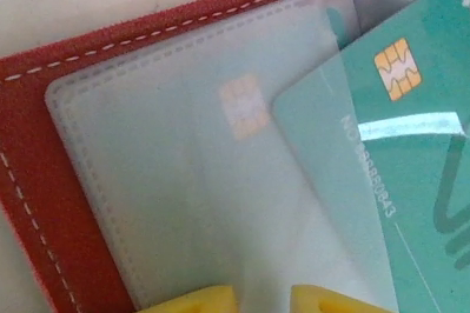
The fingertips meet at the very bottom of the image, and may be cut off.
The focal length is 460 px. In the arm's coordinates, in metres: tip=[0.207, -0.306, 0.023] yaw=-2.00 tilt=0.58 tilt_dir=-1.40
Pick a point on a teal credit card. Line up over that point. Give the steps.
Teal credit card: at (438, 185)
Going straight down, the gripper lands at: (251, 302)
Gap right in the picture: about 0.043 m
Gap up in the picture: about 0.021 m
Picture right, in the arm's axes = (cos(yaw), sin(yaw)) = (cos(-2.00), sin(-2.00)) = (-0.416, -0.909)
Picture up, in the arm's axes = (-sin(yaw), cos(yaw)) = (0.909, -0.416)
Move = gap right * picture right + gap up * picture up = 0.043 * (-0.416, -0.909) + 0.021 * (0.909, -0.416) = (0.001, -0.048) m
New position = tip + move = (0.207, -0.306) + (0.001, -0.048) = (0.208, -0.354) m
Distance to move = sqrt(0.001^2 + (-0.048)^2) = 0.048 m
Already lined up (within 0.02 m)? 0.048 >= 0.02, so no
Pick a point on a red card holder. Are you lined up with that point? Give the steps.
Red card holder: at (8, 160)
Going straight down, the gripper lands at: (251, 302)
Gap right in the picture: about -0.042 m
Gap up in the picture: about 0.034 m
Picture right, in the arm's axes = (cos(yaw), sin(yaw)) = (cos(-2.00), sin(-2.00)) = (-0.416, -0.909)
Picture up, in the arm's axes = (-sin(yaw), cos(yaw)) = (0.909, -0.416)
Move = gap right * picture right + gap up * picture up = -0.042 * (-0.416, -0.909) + 0.034 * (0.909, -0.416) = (0.048, 0.024) m
New position = tip + move = (0.207, -0.306) + (0.048, 0.024) = (0.255, -0.282) m
Distance to move = sqrt(0.048^2 + 0.024^2) = 0.054 m
Lined up (within 0.02 m)? 0.054 >= 0.02, so no
